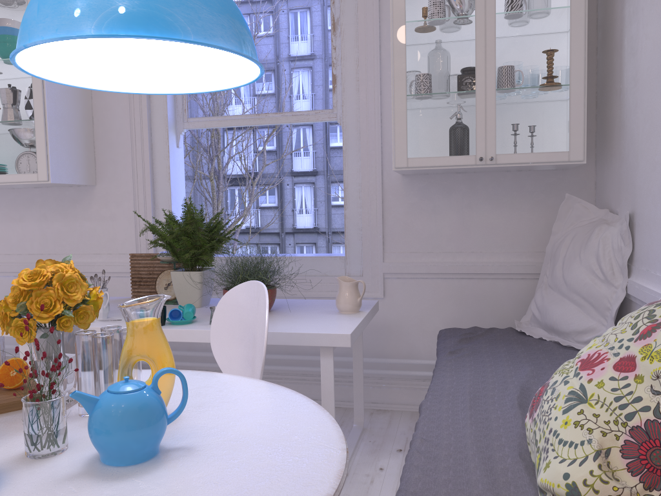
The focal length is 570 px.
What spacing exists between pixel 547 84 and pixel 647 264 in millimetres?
874

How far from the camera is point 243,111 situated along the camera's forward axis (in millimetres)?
3305

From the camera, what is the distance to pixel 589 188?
2.79 meters

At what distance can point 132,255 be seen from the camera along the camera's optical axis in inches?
119

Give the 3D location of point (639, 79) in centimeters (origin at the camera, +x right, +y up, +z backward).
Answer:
(114, 62, -210)

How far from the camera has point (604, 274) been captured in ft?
7.46

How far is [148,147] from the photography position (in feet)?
10.8

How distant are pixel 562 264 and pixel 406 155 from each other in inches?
32.9

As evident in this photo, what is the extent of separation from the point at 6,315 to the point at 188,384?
1.50 ft

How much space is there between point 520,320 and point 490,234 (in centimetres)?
46

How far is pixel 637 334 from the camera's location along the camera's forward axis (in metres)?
1.07

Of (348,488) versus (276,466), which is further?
(348,488)

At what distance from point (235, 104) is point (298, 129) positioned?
128 inches

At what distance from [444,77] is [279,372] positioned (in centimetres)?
179

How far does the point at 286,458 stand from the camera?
3.38 ft

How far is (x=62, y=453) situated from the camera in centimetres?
107

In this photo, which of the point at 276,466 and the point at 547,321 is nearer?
the point at 276,466

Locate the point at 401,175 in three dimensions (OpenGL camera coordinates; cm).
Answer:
(37, 38, -299)

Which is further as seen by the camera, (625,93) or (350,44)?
(350,44)

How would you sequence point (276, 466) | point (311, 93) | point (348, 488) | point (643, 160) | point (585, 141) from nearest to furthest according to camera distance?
1. point (276, 466)
2. point (643, 160)
3. point (348, 488)
4. point (585, 141)
5. point (311, 93)

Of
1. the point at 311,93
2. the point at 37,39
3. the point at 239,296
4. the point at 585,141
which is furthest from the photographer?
the point at 311,93

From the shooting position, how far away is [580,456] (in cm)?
98

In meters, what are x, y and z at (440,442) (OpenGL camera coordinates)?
(0.28, -0.49, -1.44)
